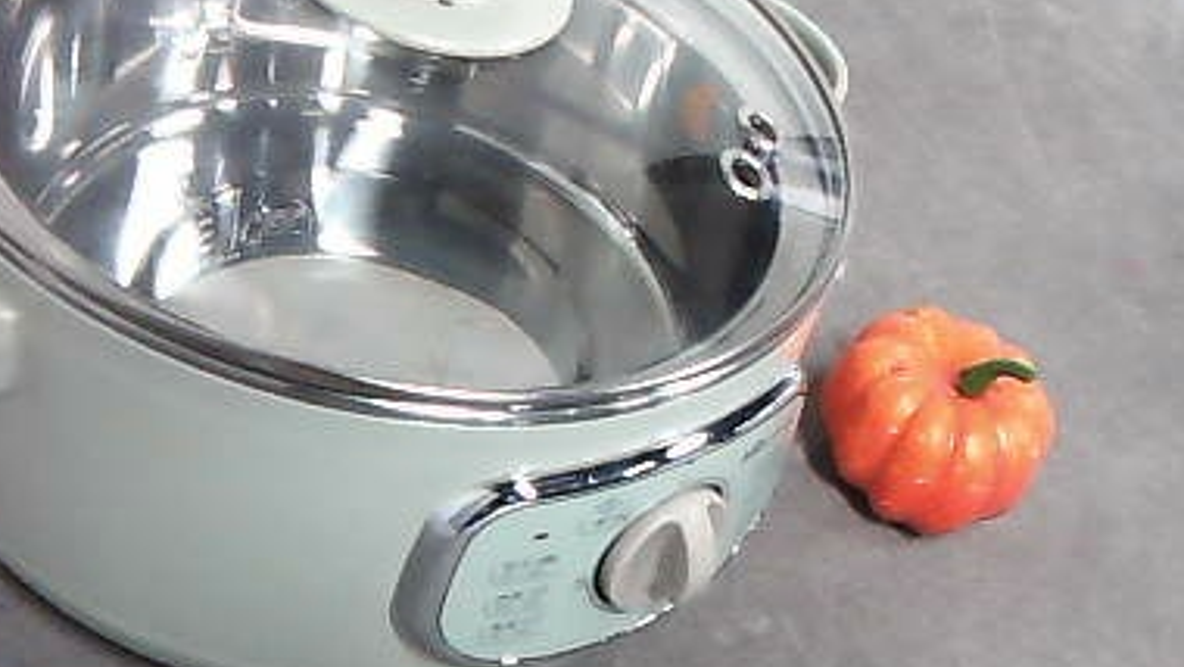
If you swept your eyes down from the top edge of the picture, which of the lid at (x=328, y=91) or the pumpkin at (x=939, y=409) would you come to first?
the lid
Centered and lined up on top of the pumpkin at (x=939, y=409), would the lid at (x=328, y=91) extend past both ends of it?
yes
To grab the lid at (x=328, y=91), should the gripper move toward the left or right side of the image?
left
Would a right-to-left scan of this photo reach the lid at (x=328, y=91) before the pumpkin at (x=939, y=409)?
no
If you moved each item into the custom-cut foam slot meant for the other, which would refuse to go in, the lid at (x=328, y=91) or the pumpkin at (x=939, y=409)?
the lid
Would the pumpkin at (x=939, y=409) be in the half of this photo touching the neighbouring image if the neighbour went on the right?
yes
